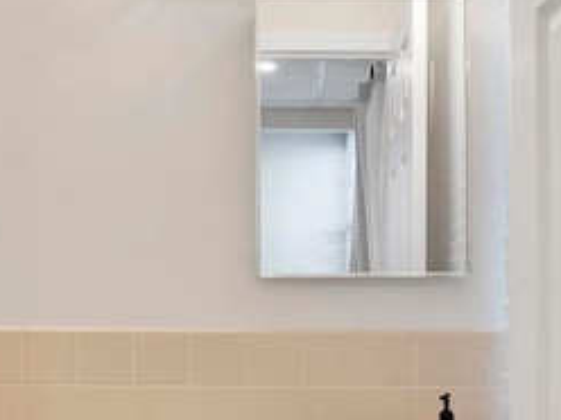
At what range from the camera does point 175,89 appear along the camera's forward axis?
1737 millimetres

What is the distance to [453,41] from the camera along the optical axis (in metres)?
1.76

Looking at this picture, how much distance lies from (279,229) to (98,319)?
0.42 metres

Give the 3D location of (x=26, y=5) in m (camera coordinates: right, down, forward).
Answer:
(-0.53, -0.42, 1.75)

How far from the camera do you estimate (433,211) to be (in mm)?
1718

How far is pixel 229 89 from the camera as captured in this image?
5.72 feet

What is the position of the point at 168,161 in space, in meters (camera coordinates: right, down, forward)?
(-0.23, -0.10, 1.73)

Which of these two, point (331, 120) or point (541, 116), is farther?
point (331, 120)

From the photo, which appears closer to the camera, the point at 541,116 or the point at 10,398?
the point at 541,116

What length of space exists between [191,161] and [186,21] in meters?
0.29

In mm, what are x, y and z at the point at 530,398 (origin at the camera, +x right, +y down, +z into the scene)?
(283, 214, 917)

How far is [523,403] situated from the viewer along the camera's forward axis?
3.08 ft

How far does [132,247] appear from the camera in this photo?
171 centimetres

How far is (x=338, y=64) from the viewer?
1748 millimetres

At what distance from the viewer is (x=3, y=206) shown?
1.71 metres

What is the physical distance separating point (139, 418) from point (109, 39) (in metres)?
0.79

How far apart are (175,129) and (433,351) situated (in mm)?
704

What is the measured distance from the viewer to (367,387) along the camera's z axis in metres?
1.67

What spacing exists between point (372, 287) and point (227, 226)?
327mm

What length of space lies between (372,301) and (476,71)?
1.74ft

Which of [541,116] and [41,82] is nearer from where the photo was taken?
[541,116]
